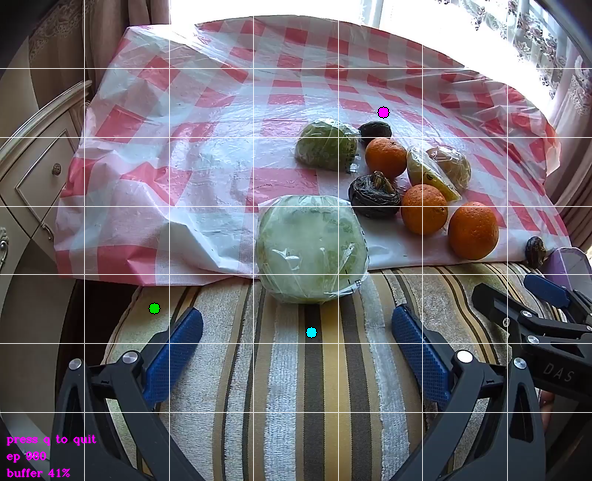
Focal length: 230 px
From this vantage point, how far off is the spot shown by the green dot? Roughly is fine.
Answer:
about 11 cm
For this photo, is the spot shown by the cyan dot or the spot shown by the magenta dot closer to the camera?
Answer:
the spot shown by the cyan dot
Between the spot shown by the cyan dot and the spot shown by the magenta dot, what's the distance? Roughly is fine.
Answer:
about 37 cm
